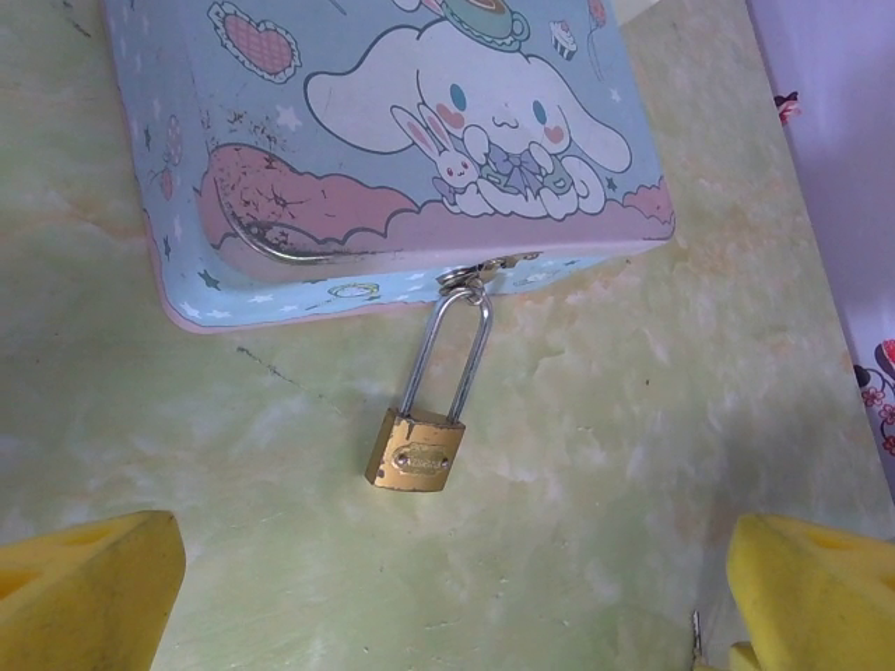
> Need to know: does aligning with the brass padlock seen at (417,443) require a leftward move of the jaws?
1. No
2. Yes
2. Yes
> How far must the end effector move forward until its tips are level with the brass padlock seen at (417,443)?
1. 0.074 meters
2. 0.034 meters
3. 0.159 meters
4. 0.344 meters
1. 0.074 meters
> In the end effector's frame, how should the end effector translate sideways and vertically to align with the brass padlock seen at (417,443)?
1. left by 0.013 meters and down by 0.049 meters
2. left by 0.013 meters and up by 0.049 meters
1. left by 0.013 meters and down by 0.049 meters
